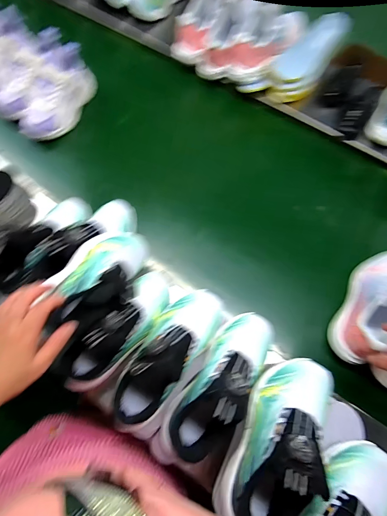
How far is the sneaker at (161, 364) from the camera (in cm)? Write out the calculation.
Edges: (211, 293), (119, 430)
Actual size across the line of sight ~ 24.2 cm
Size in the image = sqrt((211 - 119)**2 + (430 - 293)**2) = 165 px
Focal length ~ 270 px
Depth = focal length * actual size / size in the image = 270 * 24.2 / 165 = 39.6 cm
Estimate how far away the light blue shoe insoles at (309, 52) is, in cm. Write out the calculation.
Edges: (268, 98), (351, 18)
Actual size across the line of sight ~ 29.1 cm
Size in the image = sqrt((351 - 268)**2 + (98 - 18)**2) = 115 px
Depth = focal length * actual size / size in the image = 270 * 29.1 / 115 = 68.3 cm
